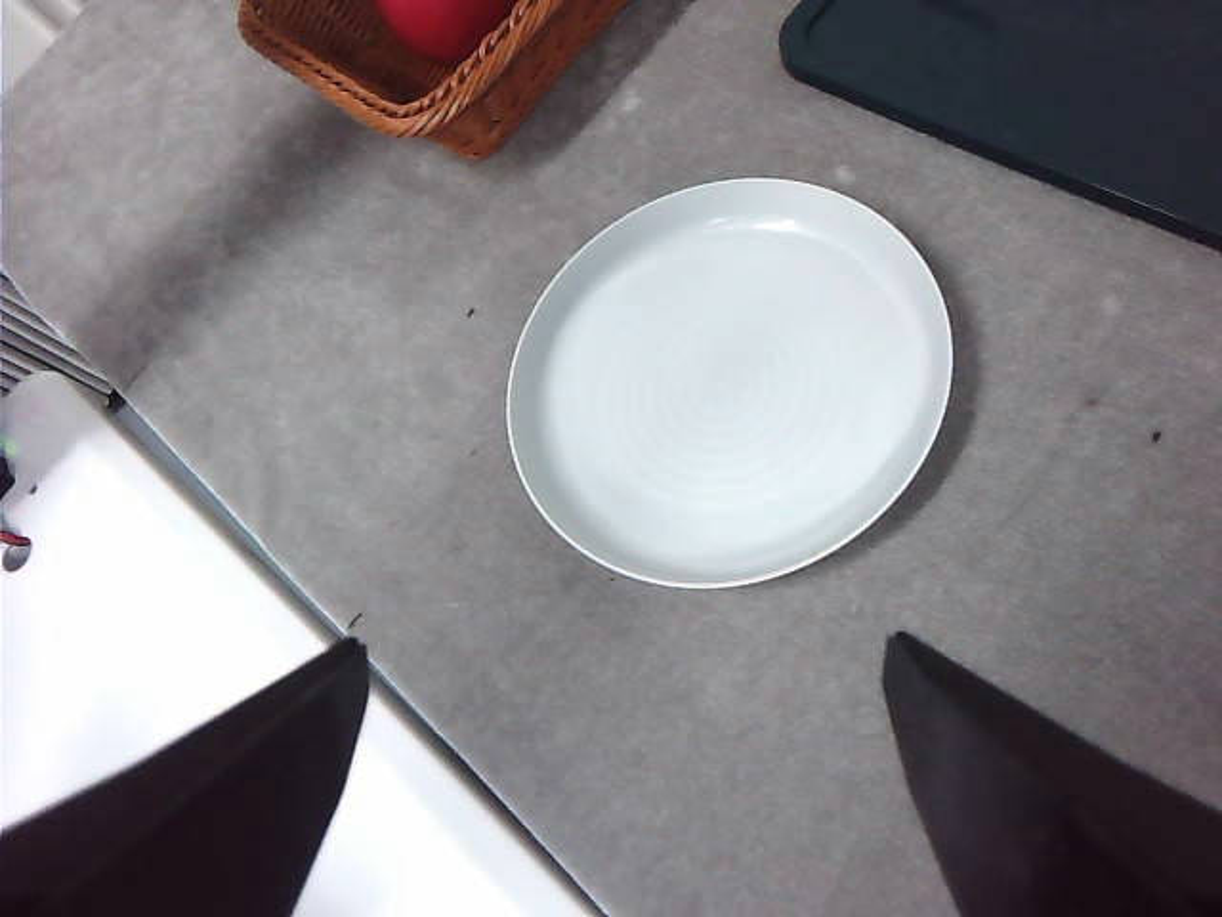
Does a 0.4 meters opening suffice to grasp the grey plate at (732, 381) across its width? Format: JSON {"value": true}
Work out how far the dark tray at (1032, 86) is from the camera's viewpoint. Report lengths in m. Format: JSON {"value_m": 0.368}
